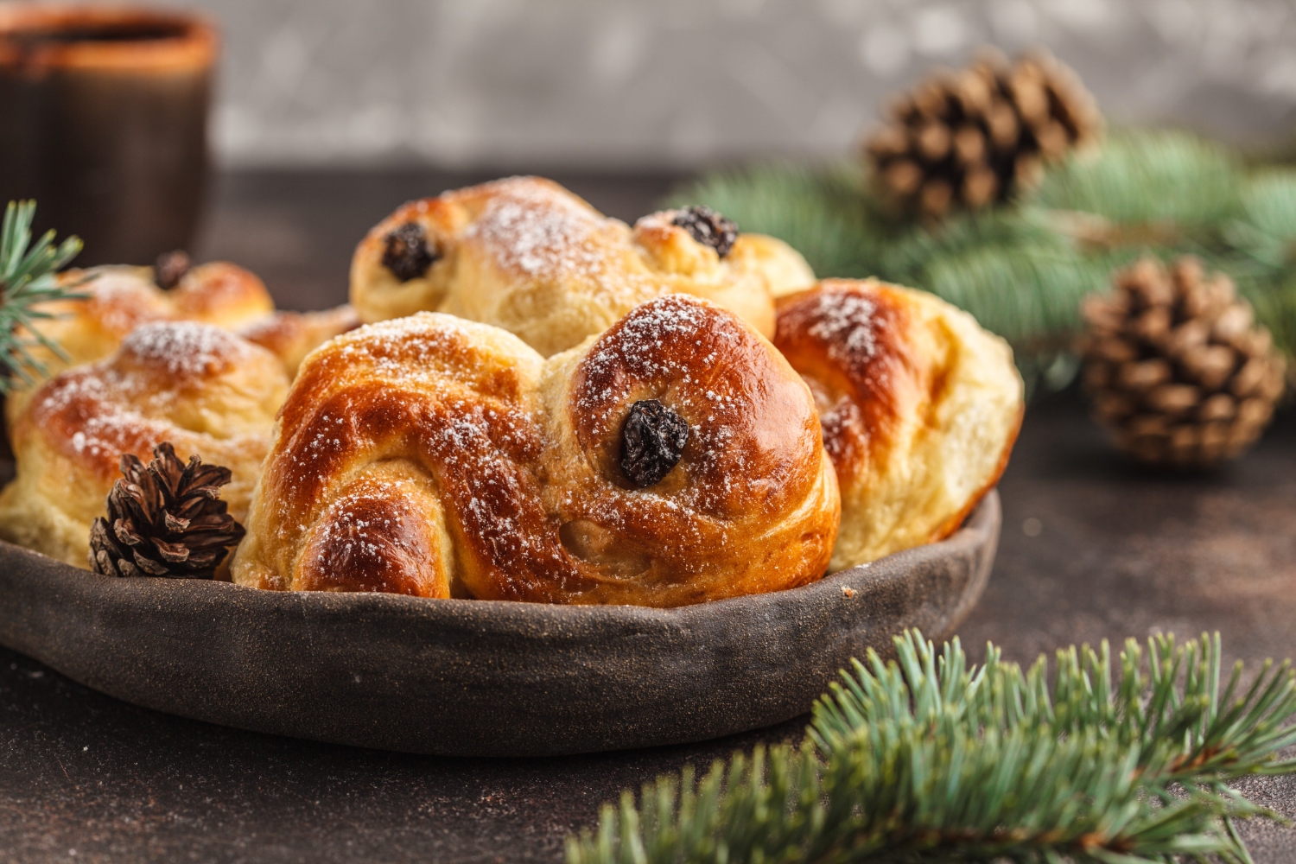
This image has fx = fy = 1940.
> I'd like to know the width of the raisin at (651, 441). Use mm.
10 mm
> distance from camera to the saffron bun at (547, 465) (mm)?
305 mm
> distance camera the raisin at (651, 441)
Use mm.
300 mm
